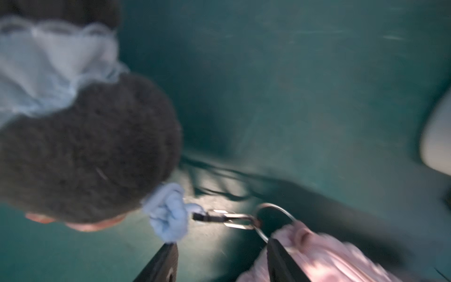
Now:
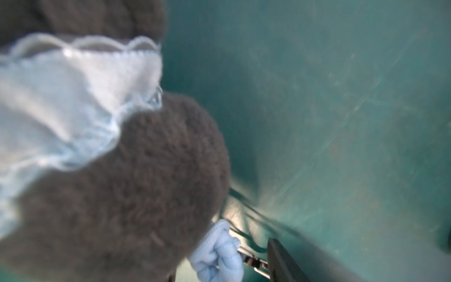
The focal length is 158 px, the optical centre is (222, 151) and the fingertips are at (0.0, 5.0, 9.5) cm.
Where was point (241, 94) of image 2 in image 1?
[182, 55]
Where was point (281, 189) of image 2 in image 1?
[244, 134]
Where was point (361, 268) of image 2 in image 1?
[343, 195]
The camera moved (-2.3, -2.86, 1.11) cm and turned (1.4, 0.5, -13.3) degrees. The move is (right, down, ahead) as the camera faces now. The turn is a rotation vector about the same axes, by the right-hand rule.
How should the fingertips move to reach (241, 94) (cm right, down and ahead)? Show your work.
Match in image 1: (182, 55)
Lens distortion: small
Corrected for the turn = (182, 55) rotated by (-1.4, -0.5, 13.3) degrees = (204, 53)
Disparity in y = 53 - 94 = -41 px
Pixels from centre = 53 - 151 = -98 px
Depth = (focal length * move down - pixels from centre * move ahead) / disparity = (158 * (-2.86) - (-98) * 1.11) / (-41) = (-451.88 - (-108.78)) / (-41) = -343.1 / (-41) = 8.4 cm
Right of the camera: about 1.0 cm
Down from the camera: about -2.8 cm
Offset = (right, down, depth) - fingertips = (1.0, -2.8, 8.4) - (0.0, 5.0, 9.5) = (1.0, -7.8, -1.1) cm
Would closing now pinch that exact spot? no
